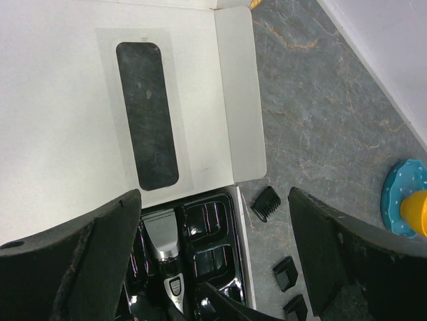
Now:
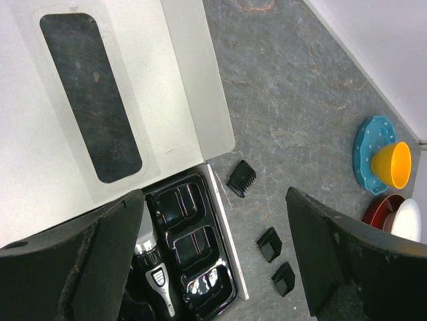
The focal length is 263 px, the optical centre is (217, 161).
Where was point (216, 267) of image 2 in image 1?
[230, 287]
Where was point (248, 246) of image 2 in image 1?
[264, 271]
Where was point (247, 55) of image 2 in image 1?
[286, 87]
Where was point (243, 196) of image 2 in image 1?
[265, 221]
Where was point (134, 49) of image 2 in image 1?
[187, 75]
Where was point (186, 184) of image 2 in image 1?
[214, 202]
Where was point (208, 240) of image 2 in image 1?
[226, 259]
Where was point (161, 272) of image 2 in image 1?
[178, 282]
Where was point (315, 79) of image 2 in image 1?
[350, 117]
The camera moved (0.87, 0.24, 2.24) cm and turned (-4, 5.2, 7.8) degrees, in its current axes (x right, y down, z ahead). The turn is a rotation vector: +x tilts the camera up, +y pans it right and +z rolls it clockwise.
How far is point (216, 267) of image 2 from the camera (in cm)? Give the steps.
Same point in image 1: (230, 287)
Lens distortion: small
Corrected for the turn = (230, 287) rotated by (4, -5.2, -7.8) degrees = (221, 264)
Disparity in x = 221 - 216 = 5 px, too small to triangulate
Depth ≈ 34.1 cm
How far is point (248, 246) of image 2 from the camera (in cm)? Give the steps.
Same point in image 1: (264, 271)
Lens distortion: small
Corrected for the turn = (264, 271) rotated by (4, -5.2, -7.8) degrees = (252, 243)
Disparity in x = 252 - 248 = 4 px, too small to triangulate
Depth ≈ 44.1 cm
